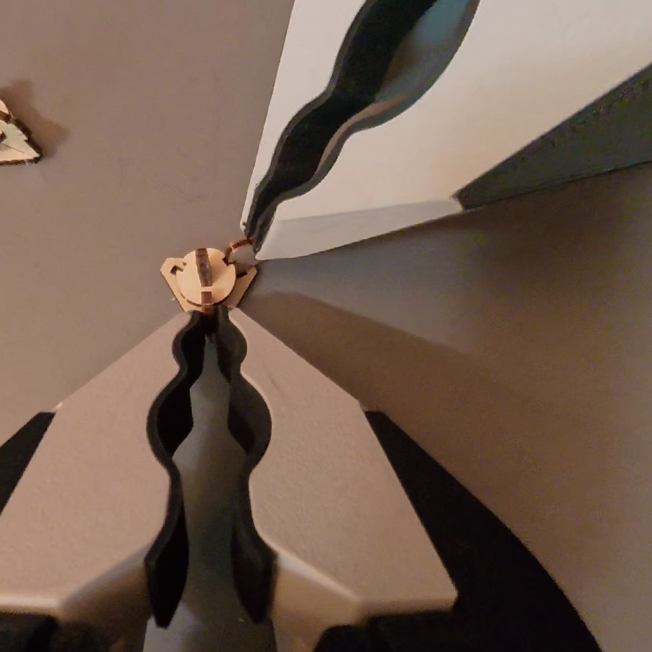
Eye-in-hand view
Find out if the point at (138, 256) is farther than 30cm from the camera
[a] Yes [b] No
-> b
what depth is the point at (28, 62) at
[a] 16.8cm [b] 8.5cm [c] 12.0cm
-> a
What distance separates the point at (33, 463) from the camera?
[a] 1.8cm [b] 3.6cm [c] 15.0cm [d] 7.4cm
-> d
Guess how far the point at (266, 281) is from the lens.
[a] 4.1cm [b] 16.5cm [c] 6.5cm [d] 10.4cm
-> b
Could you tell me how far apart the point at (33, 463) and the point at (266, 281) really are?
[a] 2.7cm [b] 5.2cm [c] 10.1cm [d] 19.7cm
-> c
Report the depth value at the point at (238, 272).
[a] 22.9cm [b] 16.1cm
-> b
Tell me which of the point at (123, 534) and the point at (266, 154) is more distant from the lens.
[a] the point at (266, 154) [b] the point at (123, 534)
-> a
